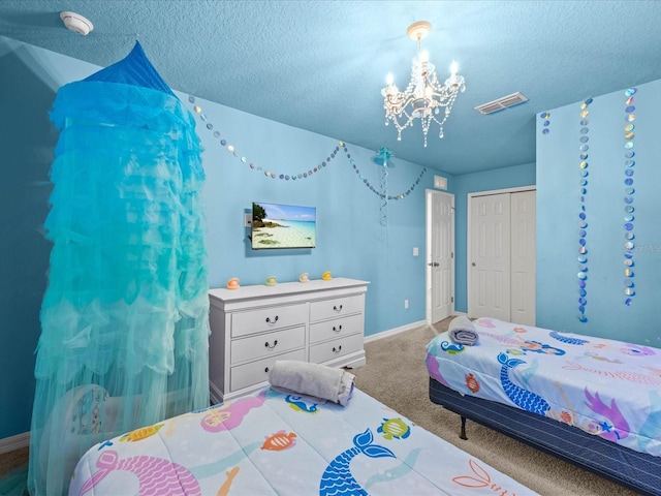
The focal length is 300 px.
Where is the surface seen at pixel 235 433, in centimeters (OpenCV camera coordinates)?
(-34, 67, 108)

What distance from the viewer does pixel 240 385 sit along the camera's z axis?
7.69 feet

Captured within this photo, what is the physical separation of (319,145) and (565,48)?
7.25ft

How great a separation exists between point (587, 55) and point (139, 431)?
10.5 ft

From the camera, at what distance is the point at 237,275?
9.13ft

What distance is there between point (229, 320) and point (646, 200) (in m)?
3.35

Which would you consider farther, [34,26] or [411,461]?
[34,26]

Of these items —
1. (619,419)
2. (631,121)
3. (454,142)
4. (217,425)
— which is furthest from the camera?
(454,142)

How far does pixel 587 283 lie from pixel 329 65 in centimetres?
277

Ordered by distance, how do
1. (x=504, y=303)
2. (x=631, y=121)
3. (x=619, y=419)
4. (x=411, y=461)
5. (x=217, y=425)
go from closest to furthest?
(x=411, y=461), (x=217, y=425), (x=619, y=419), (x=631, y=121), (x=504, y=303)

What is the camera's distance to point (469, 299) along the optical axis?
5.06 meters

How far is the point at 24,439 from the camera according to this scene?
188 cm

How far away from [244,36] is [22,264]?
1972mm

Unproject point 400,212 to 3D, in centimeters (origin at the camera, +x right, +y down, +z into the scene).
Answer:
(100, -51, 430)

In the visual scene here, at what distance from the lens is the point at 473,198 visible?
507 cm

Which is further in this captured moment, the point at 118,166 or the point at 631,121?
the point at 631,121

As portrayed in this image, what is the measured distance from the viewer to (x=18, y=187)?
187 centimetres

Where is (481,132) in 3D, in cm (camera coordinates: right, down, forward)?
(166, -127, 329)

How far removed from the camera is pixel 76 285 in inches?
55.2

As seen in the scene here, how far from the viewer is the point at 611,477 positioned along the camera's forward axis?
1429 mm

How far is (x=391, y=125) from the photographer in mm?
3141

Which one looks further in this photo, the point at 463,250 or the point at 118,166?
the point at 463,250

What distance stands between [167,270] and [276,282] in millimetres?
1430
